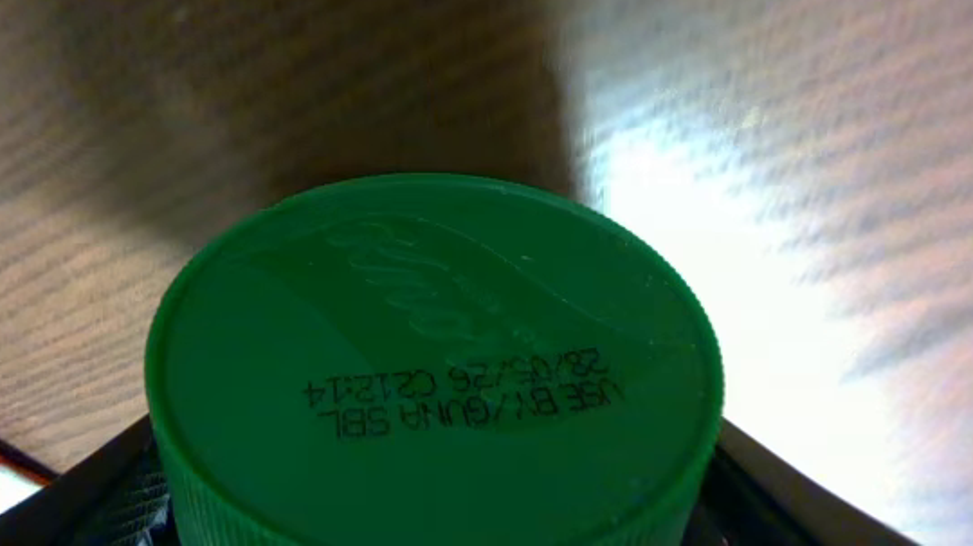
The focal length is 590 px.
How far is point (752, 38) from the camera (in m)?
0.087
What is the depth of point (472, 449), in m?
0.061
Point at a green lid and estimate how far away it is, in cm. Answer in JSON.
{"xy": [436, 377], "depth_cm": 6.7}
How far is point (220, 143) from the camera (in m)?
0.098
